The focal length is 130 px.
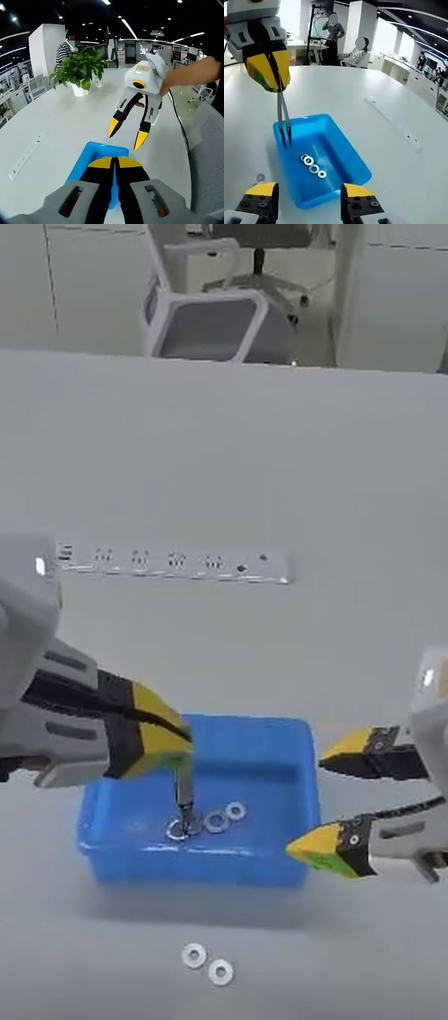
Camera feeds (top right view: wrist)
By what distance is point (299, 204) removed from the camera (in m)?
0.118

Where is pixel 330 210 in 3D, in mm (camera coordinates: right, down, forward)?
(0, 157, 159)

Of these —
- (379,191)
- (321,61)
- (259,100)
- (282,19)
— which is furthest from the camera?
(282,19)

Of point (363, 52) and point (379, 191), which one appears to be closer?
point (379, 191)

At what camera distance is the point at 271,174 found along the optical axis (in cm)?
18.5

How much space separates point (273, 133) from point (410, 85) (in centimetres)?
267.8

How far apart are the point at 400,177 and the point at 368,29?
473.3 cm

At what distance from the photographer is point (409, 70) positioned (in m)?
2.595

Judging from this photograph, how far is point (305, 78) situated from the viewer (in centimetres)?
58.2

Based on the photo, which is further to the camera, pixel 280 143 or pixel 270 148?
pixel 270 148

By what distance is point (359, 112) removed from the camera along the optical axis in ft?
1.375

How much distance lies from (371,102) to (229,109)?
1.709 ft

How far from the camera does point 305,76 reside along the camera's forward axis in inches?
23.54

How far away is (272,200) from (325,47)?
237.5cm

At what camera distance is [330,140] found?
0.896 feet

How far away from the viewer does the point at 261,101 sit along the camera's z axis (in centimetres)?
36.2

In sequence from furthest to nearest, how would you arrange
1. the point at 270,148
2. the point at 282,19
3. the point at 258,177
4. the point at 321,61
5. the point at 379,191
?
the point at 282,19, the point at 321,61, the point at 270,148, the point at 379,191, the point at 258,177

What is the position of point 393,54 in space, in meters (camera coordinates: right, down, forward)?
(2.588, -2.515, 4.750)

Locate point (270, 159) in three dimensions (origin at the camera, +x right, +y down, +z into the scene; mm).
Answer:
(-126, 92, 209)

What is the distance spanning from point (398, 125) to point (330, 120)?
27.6 cm

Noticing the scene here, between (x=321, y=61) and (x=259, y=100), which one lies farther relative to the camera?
(x=321, y=61)

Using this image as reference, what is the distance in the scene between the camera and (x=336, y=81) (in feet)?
2.006

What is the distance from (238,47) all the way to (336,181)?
0.839 ft
